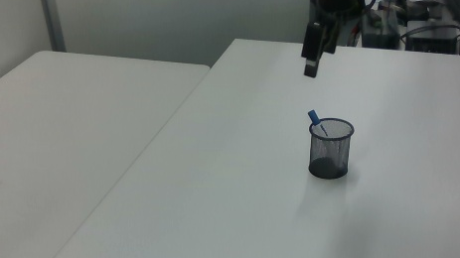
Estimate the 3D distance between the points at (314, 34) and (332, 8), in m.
0.048
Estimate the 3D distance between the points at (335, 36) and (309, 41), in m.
0.122
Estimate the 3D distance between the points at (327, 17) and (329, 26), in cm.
2.1
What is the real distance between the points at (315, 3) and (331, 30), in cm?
5.2
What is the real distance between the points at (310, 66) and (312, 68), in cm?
0.5
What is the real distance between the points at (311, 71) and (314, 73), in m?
0.010
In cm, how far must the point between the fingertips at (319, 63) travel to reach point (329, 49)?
4.4
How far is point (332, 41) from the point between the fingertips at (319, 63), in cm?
4.9
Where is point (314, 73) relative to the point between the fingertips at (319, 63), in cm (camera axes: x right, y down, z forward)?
-1.6, 2.8, -3.9
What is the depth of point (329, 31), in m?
0.990
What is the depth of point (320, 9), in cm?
96.6
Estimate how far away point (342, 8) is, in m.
0.956
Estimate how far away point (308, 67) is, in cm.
101.9
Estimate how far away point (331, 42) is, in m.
1.080
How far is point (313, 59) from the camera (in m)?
0.983
